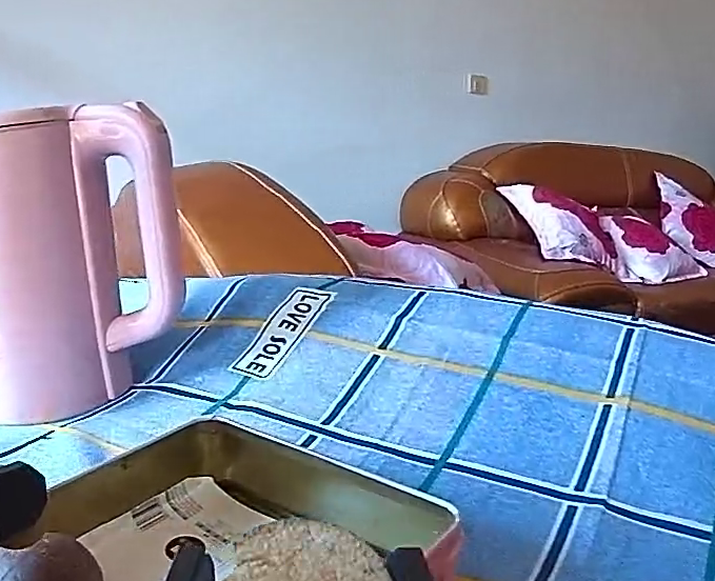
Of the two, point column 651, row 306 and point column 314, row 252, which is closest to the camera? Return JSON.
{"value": "point column 314, row 252"}
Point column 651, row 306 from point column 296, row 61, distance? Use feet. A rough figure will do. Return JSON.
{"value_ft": 5}
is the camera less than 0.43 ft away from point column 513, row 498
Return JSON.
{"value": false}
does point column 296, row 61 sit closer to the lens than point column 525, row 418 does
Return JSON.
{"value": false}
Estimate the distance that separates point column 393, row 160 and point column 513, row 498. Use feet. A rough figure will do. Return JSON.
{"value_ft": 8}
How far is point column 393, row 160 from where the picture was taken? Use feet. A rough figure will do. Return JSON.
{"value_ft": 9}
